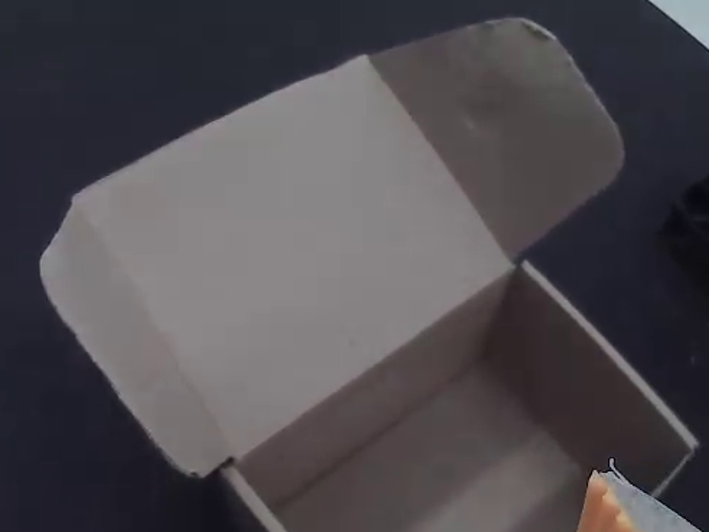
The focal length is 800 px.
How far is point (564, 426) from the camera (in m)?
0.407
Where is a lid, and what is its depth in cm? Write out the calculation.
Pixel: (239, 273)
Edge pixels: (259, 102), (414, 334)
Size in the image = √((414 − 259)² + (334 − 102)²) = 279 px
Real size ≈ 12.5 cm
Depth = focal length × real size / size in the image = 800 × 12.5 / 279 = 35.8 cm
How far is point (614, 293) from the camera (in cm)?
47.1
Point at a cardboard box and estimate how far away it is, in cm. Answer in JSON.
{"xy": [294, 289], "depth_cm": 33.3}
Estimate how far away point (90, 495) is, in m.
0.407
